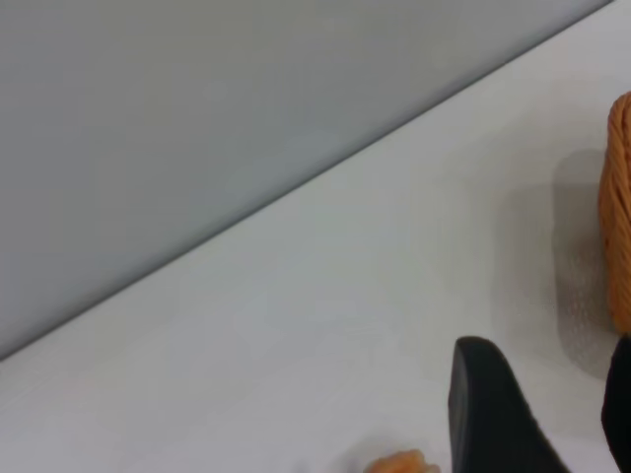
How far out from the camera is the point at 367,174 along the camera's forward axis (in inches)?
21.61

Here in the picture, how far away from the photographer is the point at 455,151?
0.56 meters

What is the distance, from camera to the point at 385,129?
0.57m

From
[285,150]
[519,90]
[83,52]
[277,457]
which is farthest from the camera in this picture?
[519,90]

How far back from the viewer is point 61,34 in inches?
12.40

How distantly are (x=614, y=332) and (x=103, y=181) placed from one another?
0.39m

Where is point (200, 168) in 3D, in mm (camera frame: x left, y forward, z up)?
(93, 460, 58)

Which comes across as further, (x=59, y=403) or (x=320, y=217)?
(x=320, y=217)

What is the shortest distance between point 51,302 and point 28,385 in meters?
0.07

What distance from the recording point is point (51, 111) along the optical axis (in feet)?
1.15

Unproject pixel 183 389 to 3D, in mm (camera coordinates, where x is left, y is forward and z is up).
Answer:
(105, 459, -111)

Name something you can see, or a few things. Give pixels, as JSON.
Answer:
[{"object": "bread", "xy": [400, 463]}]

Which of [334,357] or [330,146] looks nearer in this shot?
[334,357]

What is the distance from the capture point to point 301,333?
1.563ft

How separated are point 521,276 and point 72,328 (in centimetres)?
36.4

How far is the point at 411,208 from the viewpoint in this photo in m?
0.53

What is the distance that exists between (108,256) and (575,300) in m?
0.37

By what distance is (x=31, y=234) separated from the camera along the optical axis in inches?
16.22
